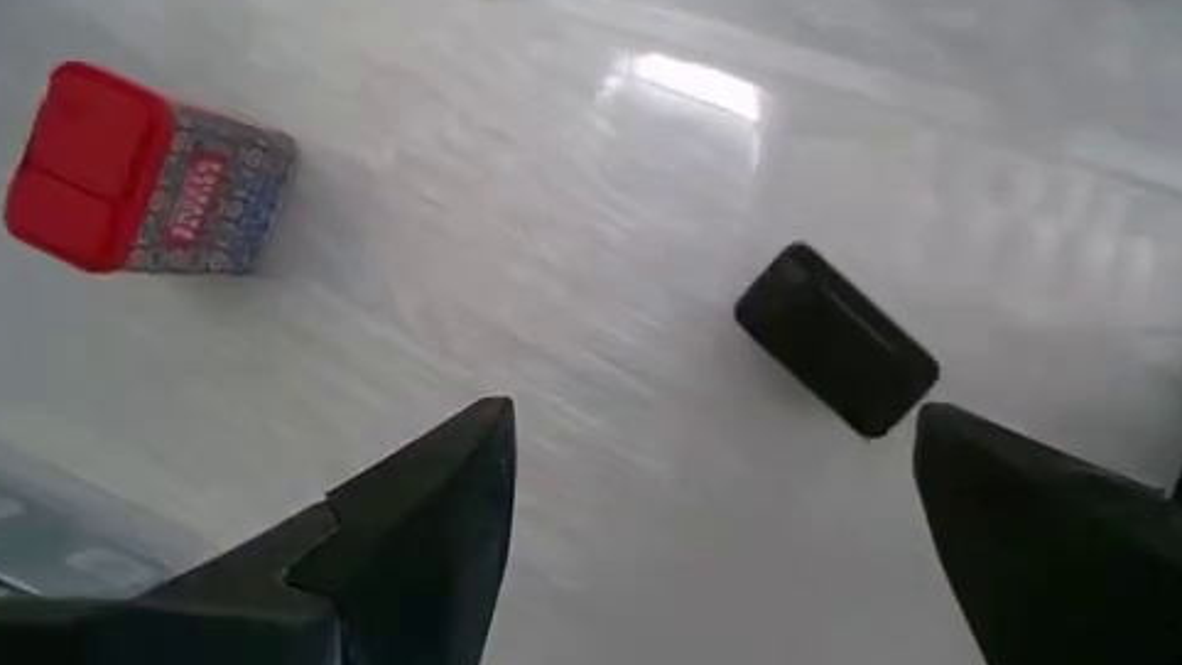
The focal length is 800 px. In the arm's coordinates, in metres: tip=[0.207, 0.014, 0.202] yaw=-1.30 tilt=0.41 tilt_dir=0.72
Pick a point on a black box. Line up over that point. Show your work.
Black box: at (835, 339)
Where the gripper would land: (766, 362)
Offset right in the picture ≈ 0.020 m
Offset up in the picture ≈ 0.007 m
Picture right, in the arm's axes = (cos(yaw), sin(yaw)) = (cos(-1.30), sin(-1.30)) = (0.267, -0.964)
Picture up, in the arm's axes = (-sin(yaw), cos(yaw)) = (0.964, 0.267)
Move = offset right × picture right + offset up × picture up = 0.020 × (0.267, -0.964) + 0.007 × (0.964, 0.267) = (0.012, -0.017) m
Target = tip + move = (0.207, 0.014) + (0.012, -0.017) = (0.219, -0.003) m
Distance to move = √(0.012² + (-0.017)²) = 0.021 m
Lined up already (within 0.02 m)? 0.021 ≥ 0.02, so no
